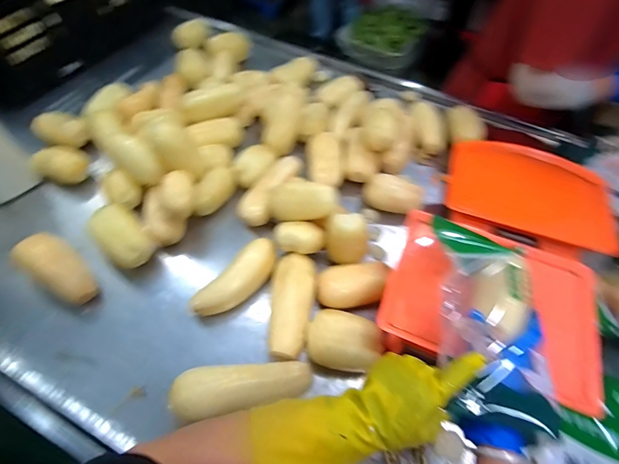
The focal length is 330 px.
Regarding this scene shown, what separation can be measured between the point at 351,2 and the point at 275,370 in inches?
88.37

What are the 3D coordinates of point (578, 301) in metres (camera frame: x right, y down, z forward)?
(0.402, 0.105, 0.497)

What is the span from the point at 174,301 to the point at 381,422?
42.4 cm

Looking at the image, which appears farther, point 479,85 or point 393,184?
point 479,85

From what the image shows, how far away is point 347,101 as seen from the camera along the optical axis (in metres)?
0.854

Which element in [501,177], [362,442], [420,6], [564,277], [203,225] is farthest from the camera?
[420,6]

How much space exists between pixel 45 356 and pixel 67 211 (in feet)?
0.985

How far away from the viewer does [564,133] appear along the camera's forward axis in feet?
2.765

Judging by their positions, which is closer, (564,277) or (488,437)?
(488,437)

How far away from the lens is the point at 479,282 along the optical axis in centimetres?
47.1

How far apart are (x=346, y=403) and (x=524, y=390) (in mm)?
193

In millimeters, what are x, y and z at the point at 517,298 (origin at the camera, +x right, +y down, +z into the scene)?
(267, 85, 426)

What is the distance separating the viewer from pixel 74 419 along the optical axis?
48.9 centimetres

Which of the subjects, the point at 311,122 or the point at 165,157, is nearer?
the point at 165,157

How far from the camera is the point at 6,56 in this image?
808mm

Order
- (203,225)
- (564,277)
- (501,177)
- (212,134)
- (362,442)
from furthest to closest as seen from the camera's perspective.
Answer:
1. (212,134)
2. (203,225)
3. (501,177)
4. (564,277)
5. (362,442)

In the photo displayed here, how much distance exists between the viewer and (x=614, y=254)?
52.4 centimetres

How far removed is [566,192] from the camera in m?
0.574

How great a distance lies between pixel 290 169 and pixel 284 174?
0.028m

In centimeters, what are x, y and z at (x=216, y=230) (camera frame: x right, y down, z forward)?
(-20.3, -0.4, 71.8)

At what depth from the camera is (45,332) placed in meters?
0.572

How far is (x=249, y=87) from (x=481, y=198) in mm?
607

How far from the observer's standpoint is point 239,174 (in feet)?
2.362
